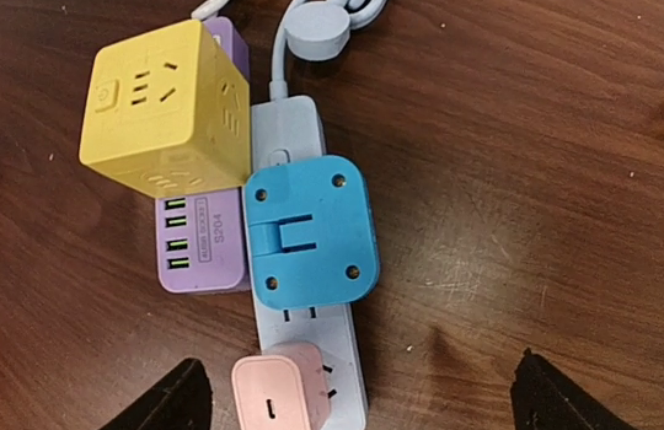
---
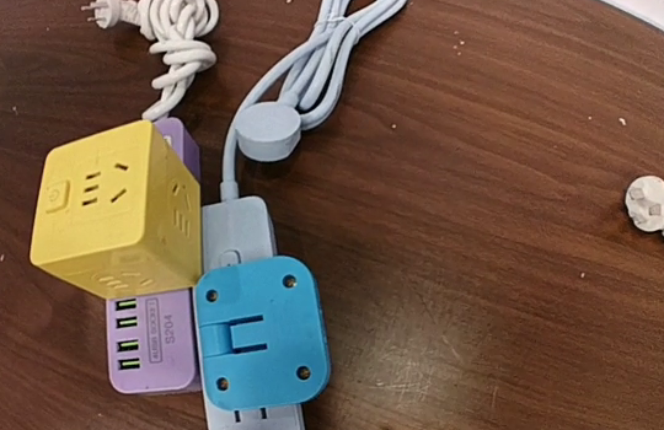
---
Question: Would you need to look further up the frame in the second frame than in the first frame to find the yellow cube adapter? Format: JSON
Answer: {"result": "no"}

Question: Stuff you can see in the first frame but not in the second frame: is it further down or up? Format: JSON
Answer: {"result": "down"}

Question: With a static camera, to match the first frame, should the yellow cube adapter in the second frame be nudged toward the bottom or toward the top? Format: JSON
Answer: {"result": "toward the top"}

